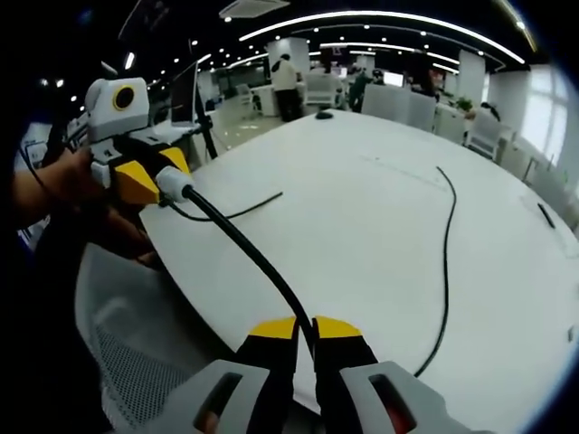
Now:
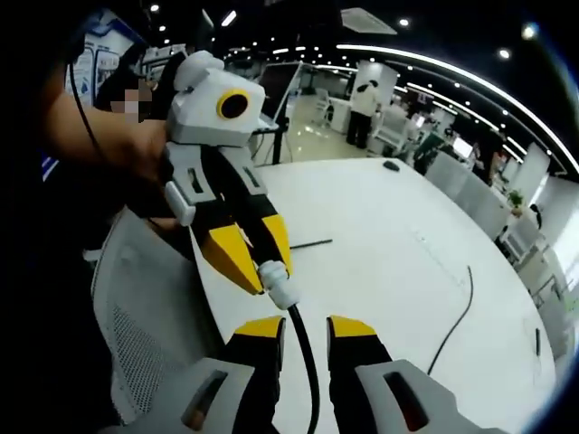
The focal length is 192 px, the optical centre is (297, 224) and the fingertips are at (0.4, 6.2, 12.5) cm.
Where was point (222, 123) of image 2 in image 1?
[121, 113]
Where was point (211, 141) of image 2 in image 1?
[118, 130]
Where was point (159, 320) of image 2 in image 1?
[144, 332]
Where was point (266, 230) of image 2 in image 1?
[162, 156]
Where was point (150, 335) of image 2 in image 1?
[139, 350]
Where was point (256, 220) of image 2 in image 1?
[155, 155]
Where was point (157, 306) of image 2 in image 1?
[139, 318]
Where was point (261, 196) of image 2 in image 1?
[159, 144]
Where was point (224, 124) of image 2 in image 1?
[123, 113]
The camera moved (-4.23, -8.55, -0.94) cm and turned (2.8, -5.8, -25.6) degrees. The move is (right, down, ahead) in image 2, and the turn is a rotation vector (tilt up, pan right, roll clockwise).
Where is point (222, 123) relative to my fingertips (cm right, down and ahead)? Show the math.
In image 1: (121, 113)
Lens distortion: too large to triangulate
Depth ≈ 13.3 cm
Right of the camera ≈ -6.2 cm
Down from the camera ≈ -8.4 cm
From the fingertips = (right, down, depth) − fingertips = (-6.2, -8.4, 13.3) − (0.4, 6.2, 12.5) = (-6.6, -14.6, 0.8) cm
Between the fingers? no
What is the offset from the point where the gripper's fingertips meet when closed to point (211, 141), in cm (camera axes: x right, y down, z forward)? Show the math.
In image 1: (118, 130)
Lens distortion: too large to triangulate
Depth ≈ 14.1 cm
Right of the camera ≈ -7.4 cm
Down from the camera ≈ -7.1 cm
From the fingertips = (right, down, depth) − fingertips = (-7.4, -7.1, 14.1) − (0.4, 6.2, 12.5) = (-7.8, -13.3, 1.6) cm
Between the fingers? no
